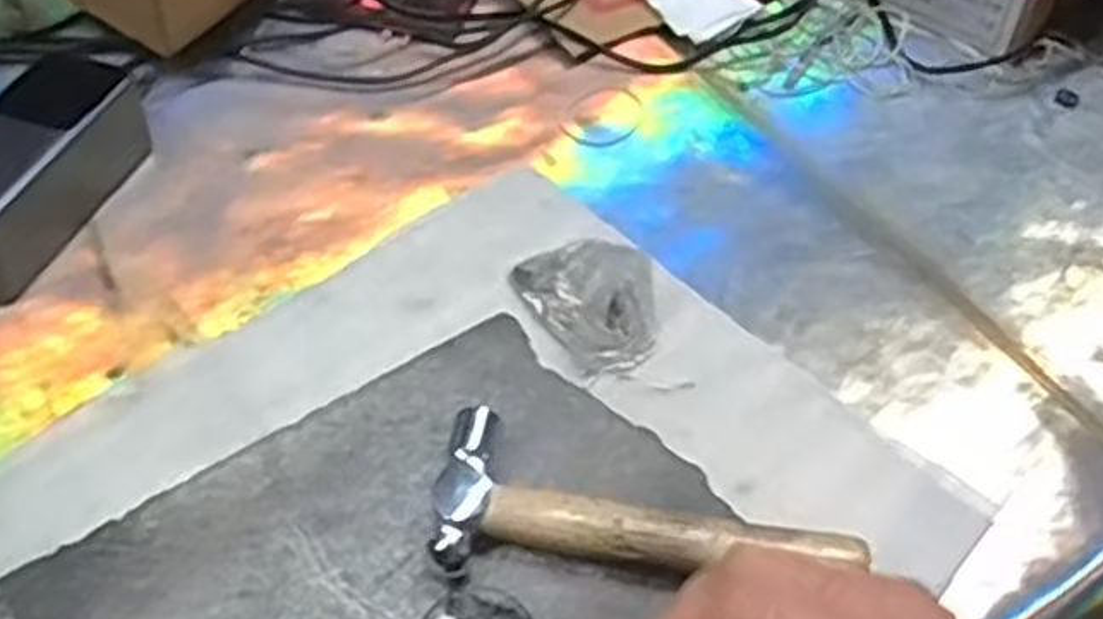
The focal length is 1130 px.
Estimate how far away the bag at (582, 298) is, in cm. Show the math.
Edge pixels: (507, 282), (654, 282)
Physical span ≈ 7.1 cm
Apparent span = 654 - 507 = 147 px
Depth = focal length * physical span / apparent span = 1130 * 7.1 / 147 = 54.6 cm
